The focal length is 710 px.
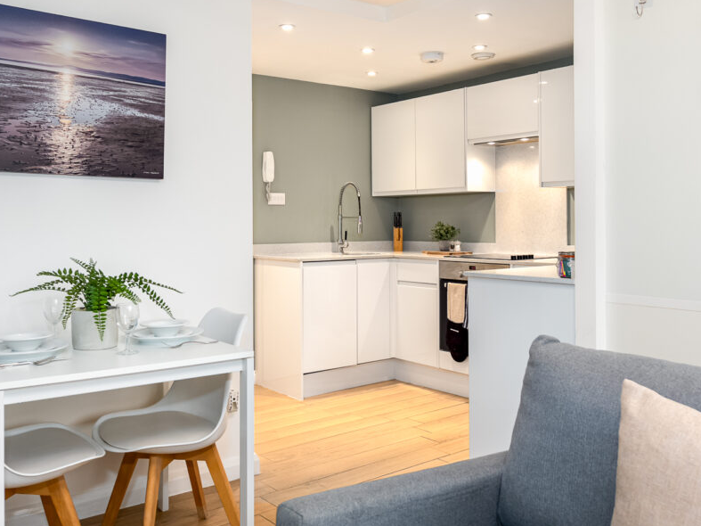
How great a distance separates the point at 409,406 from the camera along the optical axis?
4837 millimetres

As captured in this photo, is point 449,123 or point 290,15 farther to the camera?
point 449,123

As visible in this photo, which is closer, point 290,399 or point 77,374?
point 77,374

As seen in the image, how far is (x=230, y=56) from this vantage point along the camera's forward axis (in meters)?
3.48

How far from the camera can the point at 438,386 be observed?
526 cm

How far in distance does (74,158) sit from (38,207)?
0.83ft

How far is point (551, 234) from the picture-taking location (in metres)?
5.29

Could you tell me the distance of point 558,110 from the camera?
460cm

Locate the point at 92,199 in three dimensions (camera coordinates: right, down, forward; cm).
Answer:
(-113, -28, 309)

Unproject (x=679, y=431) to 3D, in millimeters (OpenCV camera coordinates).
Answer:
(567, 288, 1224)

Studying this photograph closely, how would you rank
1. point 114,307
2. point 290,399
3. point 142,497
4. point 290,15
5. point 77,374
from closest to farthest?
point 77,374 < point 114,307 < point 142,497 < point 290,15 < point 290,399

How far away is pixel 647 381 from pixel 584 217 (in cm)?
175

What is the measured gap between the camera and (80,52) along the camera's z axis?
2983 millimetres

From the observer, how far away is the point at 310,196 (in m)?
5.87

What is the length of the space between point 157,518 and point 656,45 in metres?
2.91

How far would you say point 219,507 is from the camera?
126 inches

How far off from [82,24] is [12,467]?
6.01 ft

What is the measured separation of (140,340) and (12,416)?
26.1 inches

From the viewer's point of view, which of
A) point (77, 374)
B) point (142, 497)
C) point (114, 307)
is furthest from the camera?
point (142, 497)

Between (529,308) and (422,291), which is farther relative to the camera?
(422,291)

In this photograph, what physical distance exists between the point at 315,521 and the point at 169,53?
2514 mm

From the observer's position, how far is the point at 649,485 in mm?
1226

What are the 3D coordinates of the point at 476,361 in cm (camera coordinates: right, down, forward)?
(64, 50, 362)
